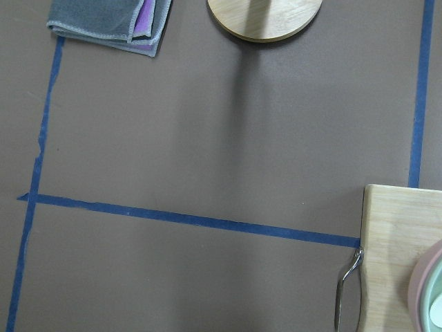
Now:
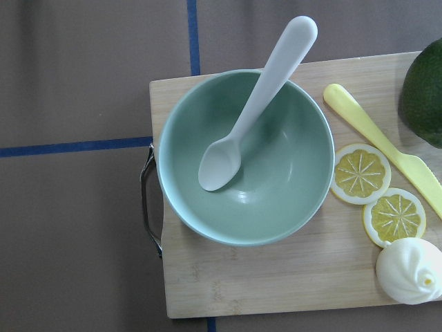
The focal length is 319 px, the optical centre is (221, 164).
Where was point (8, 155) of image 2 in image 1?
[196, 224]
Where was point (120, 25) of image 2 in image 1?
[339, 114]
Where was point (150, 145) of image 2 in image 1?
[358, 250]
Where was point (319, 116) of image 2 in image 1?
out of view
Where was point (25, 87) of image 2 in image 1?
[226, 157]
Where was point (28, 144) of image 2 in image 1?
[220, 216]
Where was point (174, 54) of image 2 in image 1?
[393, 157]
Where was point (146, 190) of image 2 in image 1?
[339, 294]
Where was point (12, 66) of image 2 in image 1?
[216, 133]
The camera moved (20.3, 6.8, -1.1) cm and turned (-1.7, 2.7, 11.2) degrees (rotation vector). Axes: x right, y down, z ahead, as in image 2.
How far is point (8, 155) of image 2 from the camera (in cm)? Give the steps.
Same point in image 1: (196, 224)
Lens distortion: small
Corrected for the turn = (196, 224) rotated by (1.7, -2.7, -11.2) degrees = (192, 220)
Disparity in x = 192 - 8 = 184 px
Pixels from centre = 192 - 221 = -29 px
Depth = (focal length × move right - pixels from centre × move ahead) / disparity = (319 × 20.3 - (-29) × (-1.1)) / 184 = (6475.7 - 31.9) / 184 = 6443.8 / 184 = 35.0 cm
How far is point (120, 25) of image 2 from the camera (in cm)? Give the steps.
Same point in image 1: (339, 114)
Lens distortion: small
Corrected for the turn = (339, 114) rotated by (1.7, -2.7, -11.2) degrees = (310, 85)
Disparity in x = 310 - 120 = 190 px
Pixels from centre = 310 - 221 = 89 px
Depth = (focal length × move right - pixels from centre × move ahead) / disparity = (319 × 20.3 - 89 × (-1.1)) / 190 = (6475.7 - (-97.9)) / 190 = 6573.6 / 190 = 34.6 cm
